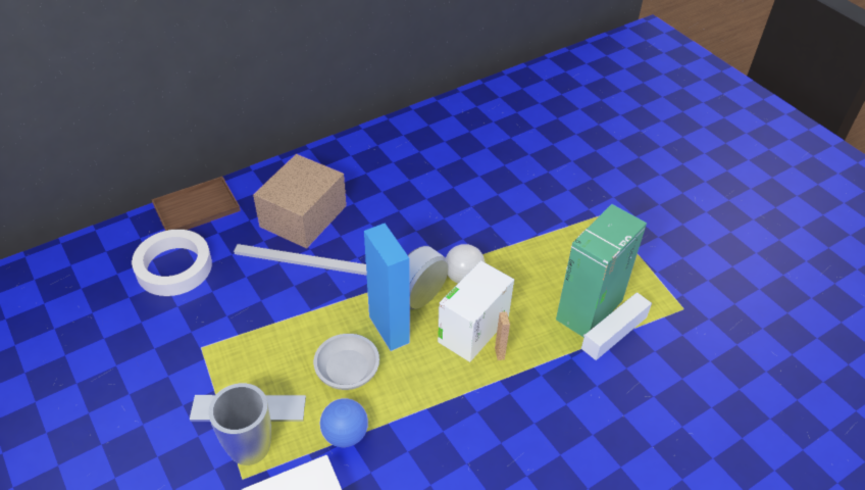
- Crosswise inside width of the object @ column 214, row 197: 2.9 inches
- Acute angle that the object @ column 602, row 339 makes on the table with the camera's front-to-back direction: 47°
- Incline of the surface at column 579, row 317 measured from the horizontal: 90°
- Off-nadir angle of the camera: 43°
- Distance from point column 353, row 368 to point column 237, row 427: 6.4 inches
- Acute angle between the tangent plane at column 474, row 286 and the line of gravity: 90°
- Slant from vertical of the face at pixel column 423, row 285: 0°
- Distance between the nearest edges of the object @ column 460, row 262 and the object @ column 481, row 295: 0.7 inches
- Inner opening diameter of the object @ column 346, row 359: 3.0 inches
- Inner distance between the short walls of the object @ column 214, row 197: 4.3 inches
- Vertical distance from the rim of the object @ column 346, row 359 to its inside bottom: 0.6 inches
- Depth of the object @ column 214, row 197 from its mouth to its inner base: 0.3 inches
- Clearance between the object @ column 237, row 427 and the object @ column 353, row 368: 3.4 inches
